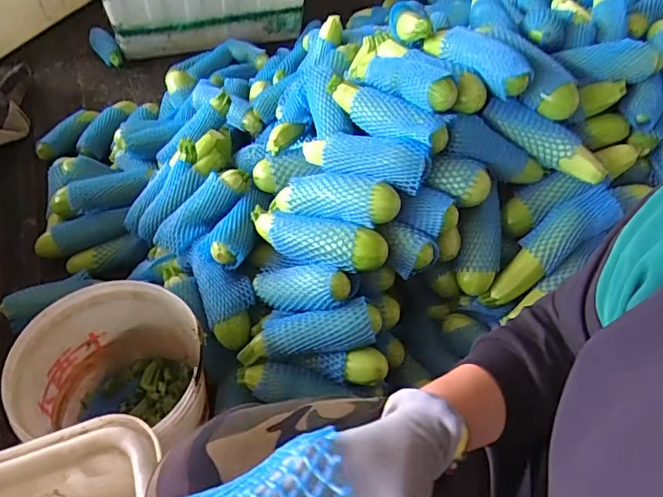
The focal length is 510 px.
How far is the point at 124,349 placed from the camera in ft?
2.830

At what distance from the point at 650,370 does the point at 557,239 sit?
62.5 centimetres

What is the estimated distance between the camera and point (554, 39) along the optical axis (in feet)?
3.014

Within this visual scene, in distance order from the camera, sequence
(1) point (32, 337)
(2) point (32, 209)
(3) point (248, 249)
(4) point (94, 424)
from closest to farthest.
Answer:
(4) point (94, 424), (1) point (32, 337), (3) point (248, 249), (2) point (32, 209)

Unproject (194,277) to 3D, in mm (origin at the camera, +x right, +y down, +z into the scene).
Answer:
(-229, 48, 847)

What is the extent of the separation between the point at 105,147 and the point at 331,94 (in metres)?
0.685

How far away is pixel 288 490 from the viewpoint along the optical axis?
273 millimetres

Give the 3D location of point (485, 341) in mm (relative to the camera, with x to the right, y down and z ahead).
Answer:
(126, 76, 417)

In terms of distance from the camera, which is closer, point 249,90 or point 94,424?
point 94,424

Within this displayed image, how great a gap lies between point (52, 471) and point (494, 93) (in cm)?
77.9

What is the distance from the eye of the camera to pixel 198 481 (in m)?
0.413

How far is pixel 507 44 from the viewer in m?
0.816

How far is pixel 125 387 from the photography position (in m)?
0.860

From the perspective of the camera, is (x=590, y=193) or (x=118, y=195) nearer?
(x=590, y=193)

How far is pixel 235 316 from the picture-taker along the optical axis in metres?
0.799

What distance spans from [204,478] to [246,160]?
0.671 meters

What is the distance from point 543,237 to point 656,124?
0.310m

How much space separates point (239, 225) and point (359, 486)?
600 mm

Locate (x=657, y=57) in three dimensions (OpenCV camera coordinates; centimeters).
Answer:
(58.3, -34.1, 90.7)

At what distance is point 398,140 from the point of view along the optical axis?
2.506 ft

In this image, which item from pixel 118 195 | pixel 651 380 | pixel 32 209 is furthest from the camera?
pixel 32 209

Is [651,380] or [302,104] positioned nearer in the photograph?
[651,380]

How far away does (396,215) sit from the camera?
0.759 m
